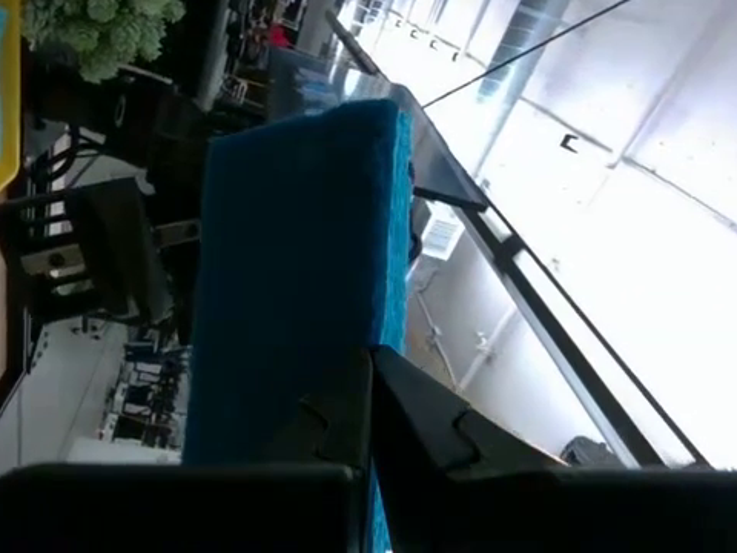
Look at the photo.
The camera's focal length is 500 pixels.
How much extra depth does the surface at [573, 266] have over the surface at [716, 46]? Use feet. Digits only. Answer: 1.9
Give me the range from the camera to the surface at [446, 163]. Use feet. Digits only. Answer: 3.4
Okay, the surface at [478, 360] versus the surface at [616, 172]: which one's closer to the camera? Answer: surface at [616, 172]
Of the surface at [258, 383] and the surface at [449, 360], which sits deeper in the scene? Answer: surface at [449, 360]
